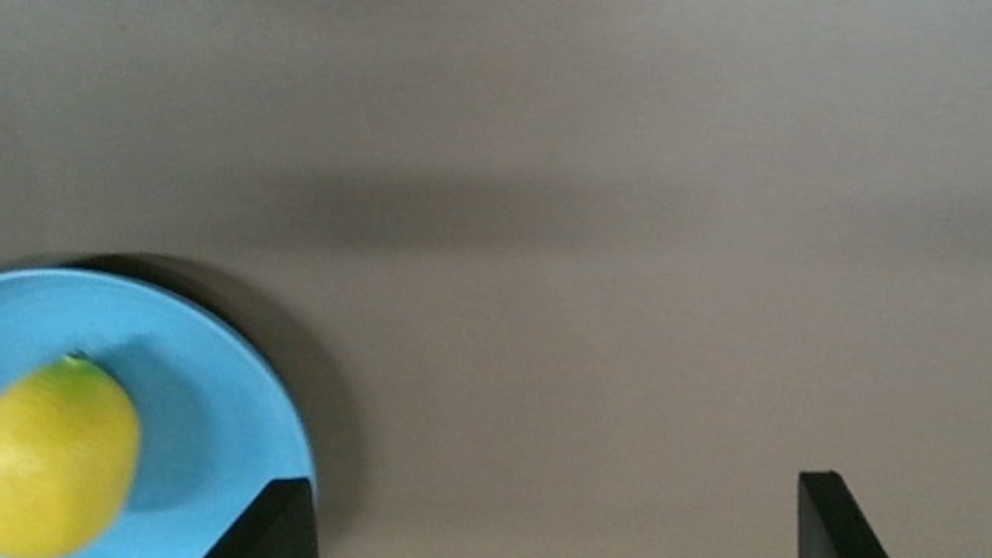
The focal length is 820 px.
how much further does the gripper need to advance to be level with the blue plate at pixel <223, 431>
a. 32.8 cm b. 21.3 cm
b. 21.3 cm
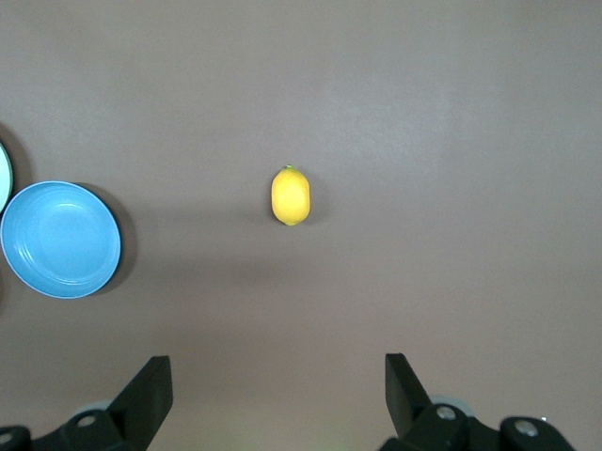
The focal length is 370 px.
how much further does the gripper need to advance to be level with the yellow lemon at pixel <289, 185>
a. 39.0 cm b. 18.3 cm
a. 39.0 cm
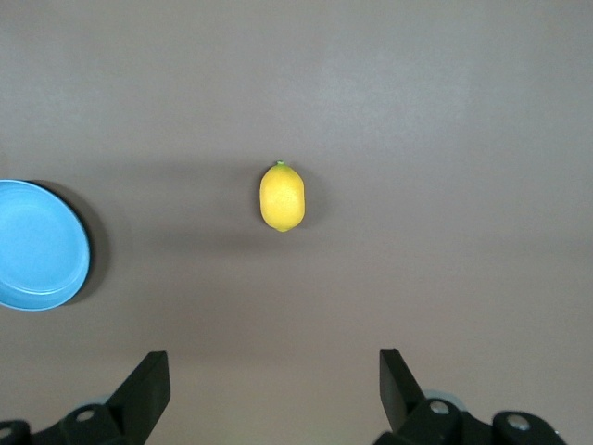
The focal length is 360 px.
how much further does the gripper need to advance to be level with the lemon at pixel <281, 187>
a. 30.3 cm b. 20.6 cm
a. 30.3 cm
